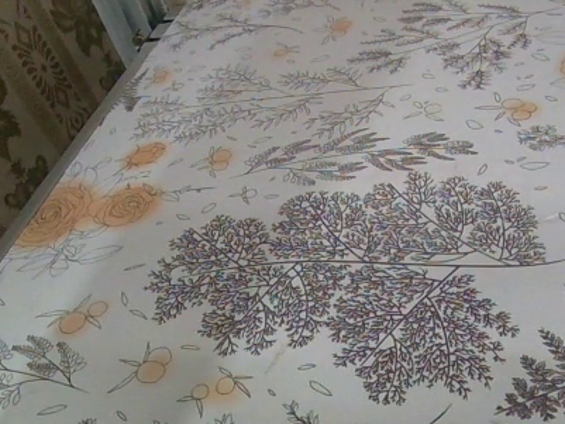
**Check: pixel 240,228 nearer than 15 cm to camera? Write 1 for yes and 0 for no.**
0

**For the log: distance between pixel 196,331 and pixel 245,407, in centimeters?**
4.0 cm

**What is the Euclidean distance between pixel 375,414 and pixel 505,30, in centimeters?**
23.5 cm

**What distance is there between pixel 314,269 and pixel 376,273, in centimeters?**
2.5 cm

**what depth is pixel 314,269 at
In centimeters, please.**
21.3 cm

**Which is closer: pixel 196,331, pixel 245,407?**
pixel 245,407

